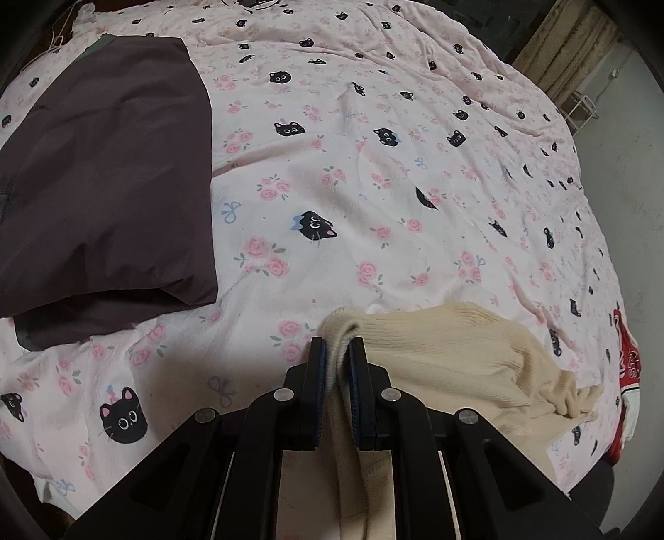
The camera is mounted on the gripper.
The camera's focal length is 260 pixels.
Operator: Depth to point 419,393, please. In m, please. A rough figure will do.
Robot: 0.13 metres
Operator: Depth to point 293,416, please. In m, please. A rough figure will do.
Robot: 0.07 metres
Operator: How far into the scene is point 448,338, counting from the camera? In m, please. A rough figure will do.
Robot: 0.15 metres
